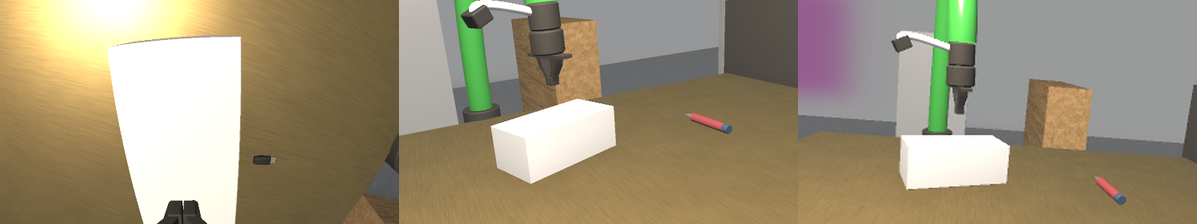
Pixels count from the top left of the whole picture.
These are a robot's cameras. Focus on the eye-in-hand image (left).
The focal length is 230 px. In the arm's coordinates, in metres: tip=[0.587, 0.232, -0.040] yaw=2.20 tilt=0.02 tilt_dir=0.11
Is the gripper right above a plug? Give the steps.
Plug: at (263, 160)
Going straight down, the gripper lands at: (187, 165)
Error right in the image ~ 0.089 m
Error up in the image ~ -0.040 m, ignoring height (the point only appears above the landing spot because of the viewpoint)
Image right, in the arm's axes = (cos(yaw), sin(yaw)) = (cos(2.20), sin(2.20)) = (-0.589, 0.808)
Image up, in the arm's axes = (-sin(yaw), cos(yaw)) = (-0.808, -0.589)
Move = error right * image right + error up * image up = 0.089 * (-0.589, 0.808) + (-0.040) * (-0.808, -0.589) = (-0.020, 0.095) m
Target = tip + move = (0.587, 0.232) + (-0.020, 0.095) = (0.567, 0.327) m
Length of the move = sqrt((-0.020)**2 + 0.095**2) = 0.097 m
Lined up (within 0.02 m)? 0.097 >= 0.02, so no
